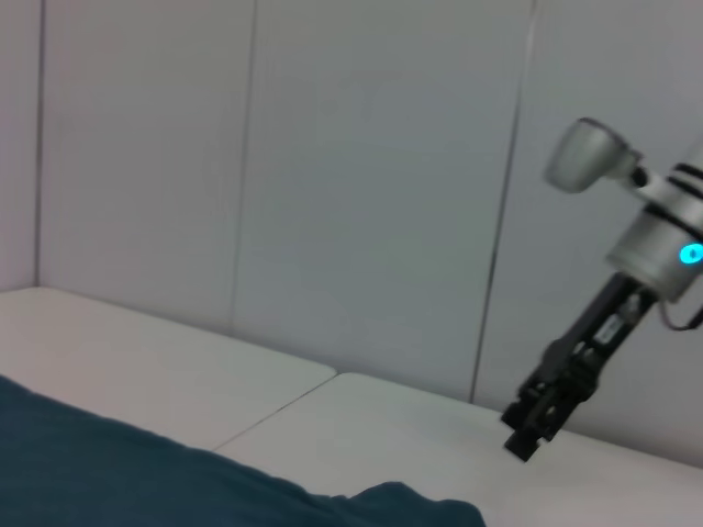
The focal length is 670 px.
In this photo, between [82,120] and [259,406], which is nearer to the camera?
[259,406]

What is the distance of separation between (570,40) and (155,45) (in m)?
0.60

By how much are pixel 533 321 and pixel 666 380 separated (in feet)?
0.53

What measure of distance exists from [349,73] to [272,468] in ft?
1.74

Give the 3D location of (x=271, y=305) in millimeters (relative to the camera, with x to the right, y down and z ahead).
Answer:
(-108, 58, 1004)

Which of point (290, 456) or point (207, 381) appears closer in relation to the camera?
point (290, 456)

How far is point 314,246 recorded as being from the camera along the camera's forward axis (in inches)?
37.85

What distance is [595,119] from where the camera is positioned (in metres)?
0.78

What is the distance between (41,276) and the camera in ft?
3.89

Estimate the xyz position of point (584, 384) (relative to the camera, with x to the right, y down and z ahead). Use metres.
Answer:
(0.190, 0.092, 0.530)

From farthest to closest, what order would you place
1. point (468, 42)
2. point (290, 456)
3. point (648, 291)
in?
point (468, 42)
point (290, 456)
point (648, 291)

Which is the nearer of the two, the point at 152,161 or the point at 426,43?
the point at 426,43

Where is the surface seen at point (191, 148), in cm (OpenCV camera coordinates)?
(-23.3, -18.2, 102.6)

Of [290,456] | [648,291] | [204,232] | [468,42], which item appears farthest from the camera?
[204,232]

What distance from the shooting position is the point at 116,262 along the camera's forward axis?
1.11 metres

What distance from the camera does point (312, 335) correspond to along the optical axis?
0.98 meters

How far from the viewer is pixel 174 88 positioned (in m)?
1.02

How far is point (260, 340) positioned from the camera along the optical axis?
1.02 m

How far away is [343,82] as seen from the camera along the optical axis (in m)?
0.91

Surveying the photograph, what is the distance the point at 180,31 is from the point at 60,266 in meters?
0.45

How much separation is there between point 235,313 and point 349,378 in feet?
0.74

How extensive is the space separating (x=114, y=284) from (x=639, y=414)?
812 mm

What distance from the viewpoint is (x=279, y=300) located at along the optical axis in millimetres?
997
